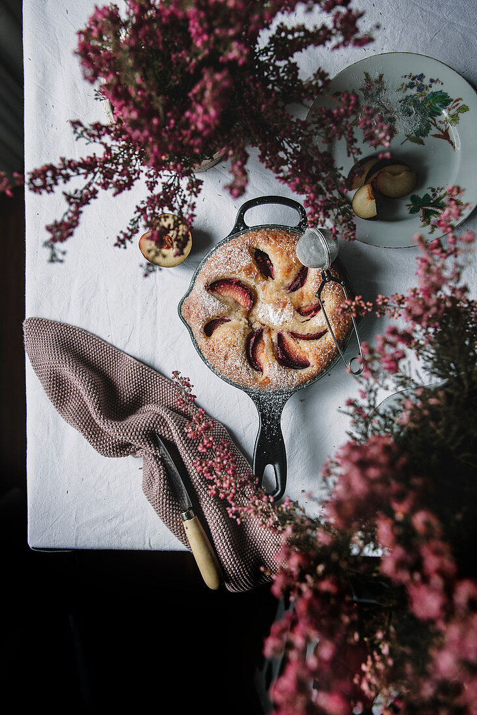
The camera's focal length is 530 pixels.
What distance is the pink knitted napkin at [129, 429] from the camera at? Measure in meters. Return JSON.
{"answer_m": 0.619}
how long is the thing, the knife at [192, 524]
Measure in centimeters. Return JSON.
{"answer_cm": 19.2}
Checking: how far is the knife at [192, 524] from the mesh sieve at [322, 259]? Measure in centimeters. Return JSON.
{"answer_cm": 33.4}
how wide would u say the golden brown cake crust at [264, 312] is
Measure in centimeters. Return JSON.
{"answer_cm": 17.9}
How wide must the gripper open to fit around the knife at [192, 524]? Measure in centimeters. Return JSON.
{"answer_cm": 2.0}
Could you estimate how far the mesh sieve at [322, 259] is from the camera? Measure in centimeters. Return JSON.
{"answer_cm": 55.9}
